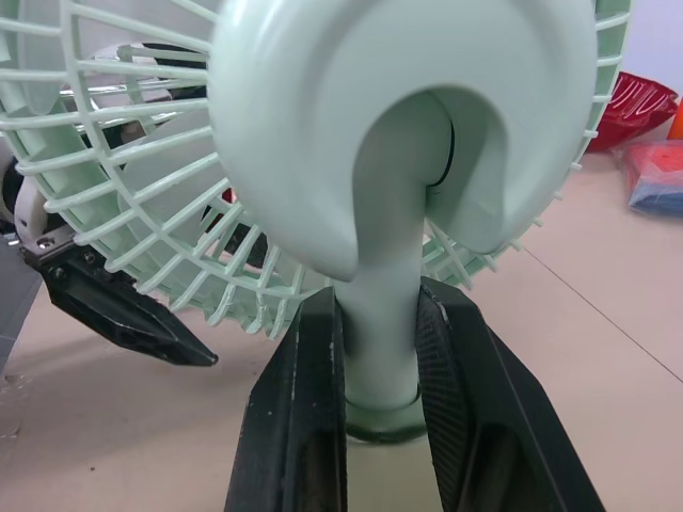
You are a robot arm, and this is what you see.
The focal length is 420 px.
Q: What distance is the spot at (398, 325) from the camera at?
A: Around 86 millimeters.
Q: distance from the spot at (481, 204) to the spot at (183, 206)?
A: Around 60 millimeters.
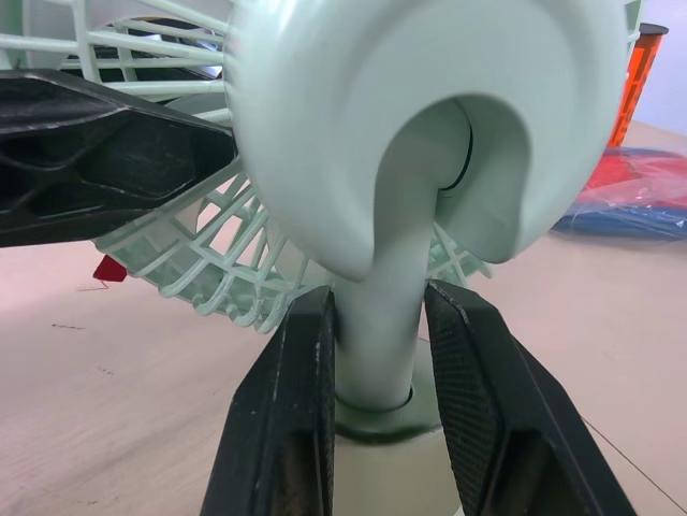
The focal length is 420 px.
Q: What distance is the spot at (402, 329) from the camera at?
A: Around 91 millimeters.
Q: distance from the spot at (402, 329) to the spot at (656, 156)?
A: Around 391 millimeters.
